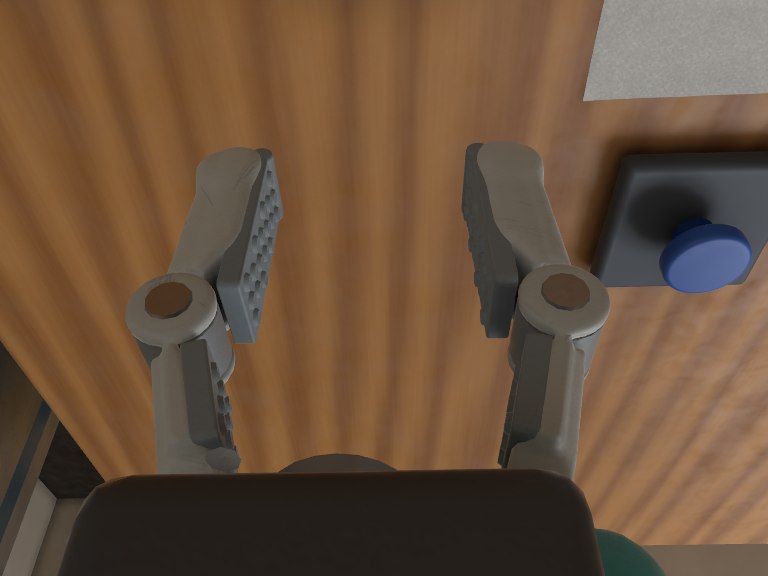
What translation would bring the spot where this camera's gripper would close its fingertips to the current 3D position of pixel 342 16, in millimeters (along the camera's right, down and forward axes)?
(-22, -147, 273)

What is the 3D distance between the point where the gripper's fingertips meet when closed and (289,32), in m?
0.32

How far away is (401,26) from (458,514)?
15.61 inches

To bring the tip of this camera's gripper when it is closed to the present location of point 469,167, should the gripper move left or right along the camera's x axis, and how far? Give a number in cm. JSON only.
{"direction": "right", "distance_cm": 1.8}

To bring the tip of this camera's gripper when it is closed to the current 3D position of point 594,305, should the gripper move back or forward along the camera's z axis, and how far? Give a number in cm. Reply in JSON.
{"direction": "back", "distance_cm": 2.7}

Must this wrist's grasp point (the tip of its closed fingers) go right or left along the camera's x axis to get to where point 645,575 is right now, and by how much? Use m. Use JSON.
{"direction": "right", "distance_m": 0.025}

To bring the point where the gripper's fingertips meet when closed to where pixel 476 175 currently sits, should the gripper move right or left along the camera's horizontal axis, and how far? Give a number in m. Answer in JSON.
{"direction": "right", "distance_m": 0.018}

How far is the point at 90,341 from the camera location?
2.049ft

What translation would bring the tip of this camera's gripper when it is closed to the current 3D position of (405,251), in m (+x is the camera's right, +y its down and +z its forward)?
(0.020, -0.016, 0.418)

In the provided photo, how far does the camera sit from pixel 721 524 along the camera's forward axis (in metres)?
0.95

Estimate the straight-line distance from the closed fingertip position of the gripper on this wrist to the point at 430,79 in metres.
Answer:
0.33

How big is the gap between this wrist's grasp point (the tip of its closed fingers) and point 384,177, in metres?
0.37

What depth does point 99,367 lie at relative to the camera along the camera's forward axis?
656 millimetres

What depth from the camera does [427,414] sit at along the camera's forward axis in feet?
2.37

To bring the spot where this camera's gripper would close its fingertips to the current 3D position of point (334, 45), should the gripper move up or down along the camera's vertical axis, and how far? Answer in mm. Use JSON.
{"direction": "up", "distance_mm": 134}

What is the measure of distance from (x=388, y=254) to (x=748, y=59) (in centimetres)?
28.1

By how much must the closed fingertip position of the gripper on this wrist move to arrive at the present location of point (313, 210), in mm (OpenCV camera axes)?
(-51, -45, 385)

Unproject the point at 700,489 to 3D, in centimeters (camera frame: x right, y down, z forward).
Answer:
(41.0, 26.1, 86.3)

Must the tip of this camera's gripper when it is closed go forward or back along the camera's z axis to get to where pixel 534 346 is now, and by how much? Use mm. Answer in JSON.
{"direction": "back", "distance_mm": 30}

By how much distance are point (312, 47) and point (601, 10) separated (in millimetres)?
173
